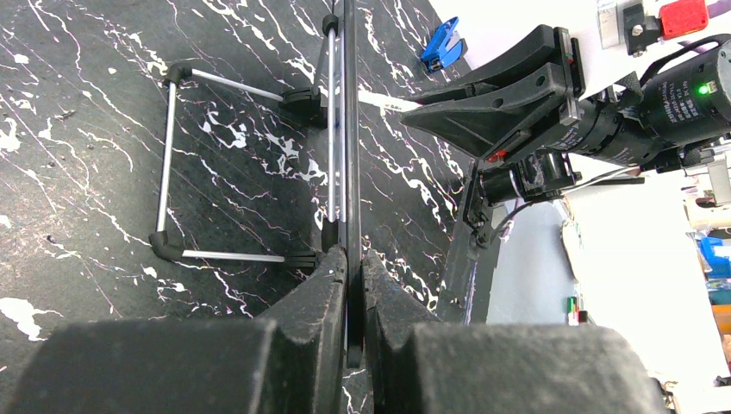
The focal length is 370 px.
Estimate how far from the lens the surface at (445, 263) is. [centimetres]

51.8 cm

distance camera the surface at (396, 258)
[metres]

0.445 m

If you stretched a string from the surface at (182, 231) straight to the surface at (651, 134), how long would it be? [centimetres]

36.6 cm

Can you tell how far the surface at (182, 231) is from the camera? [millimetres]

273 mm

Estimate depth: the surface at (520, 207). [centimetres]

65.5 cm

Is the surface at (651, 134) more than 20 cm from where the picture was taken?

yes

